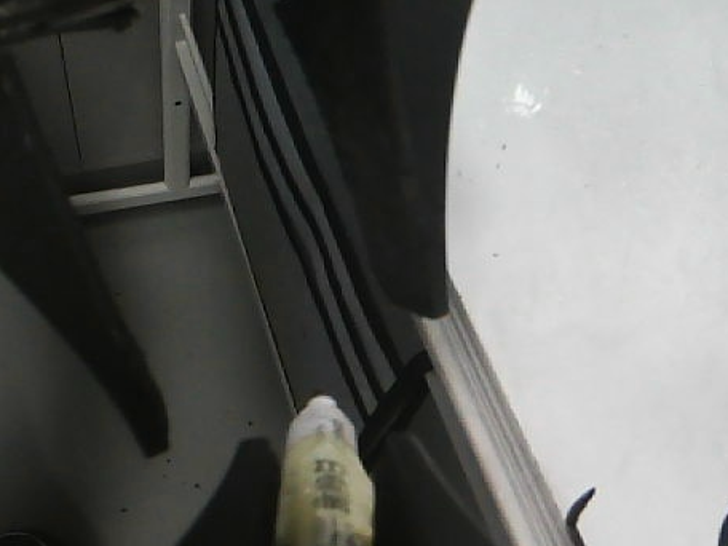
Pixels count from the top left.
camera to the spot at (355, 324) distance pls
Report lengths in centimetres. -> 49.1
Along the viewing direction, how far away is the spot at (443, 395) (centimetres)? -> 29.7
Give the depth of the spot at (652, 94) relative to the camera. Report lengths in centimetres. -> 27.6
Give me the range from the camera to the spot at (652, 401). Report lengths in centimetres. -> 25.6
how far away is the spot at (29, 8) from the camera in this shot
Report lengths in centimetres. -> 11.1
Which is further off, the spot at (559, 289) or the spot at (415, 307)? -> spot at (559, 289)
